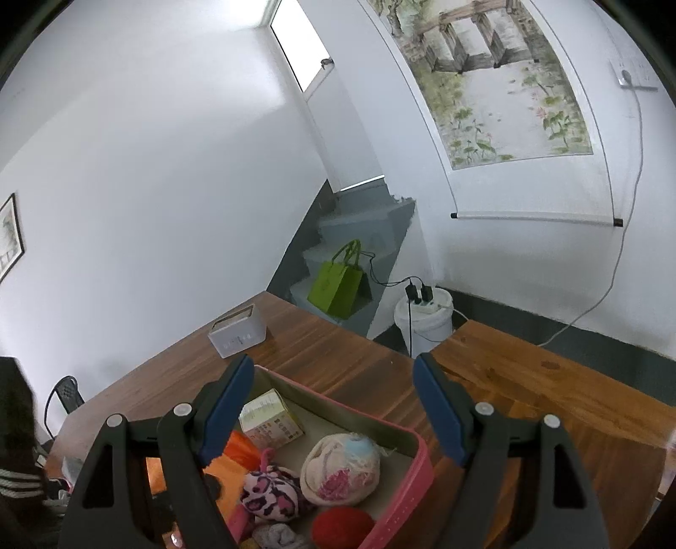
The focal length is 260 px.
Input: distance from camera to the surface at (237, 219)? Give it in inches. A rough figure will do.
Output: Looks like 70in.
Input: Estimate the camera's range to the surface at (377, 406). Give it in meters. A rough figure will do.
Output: Somewhere near 0.25m.
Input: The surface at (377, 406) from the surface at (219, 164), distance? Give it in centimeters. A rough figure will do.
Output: Close to 194cm.
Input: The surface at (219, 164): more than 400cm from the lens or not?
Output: No
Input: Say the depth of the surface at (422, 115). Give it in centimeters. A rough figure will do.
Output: Roughly 91cm.
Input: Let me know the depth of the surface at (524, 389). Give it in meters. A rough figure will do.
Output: Estimated at 0.44m.
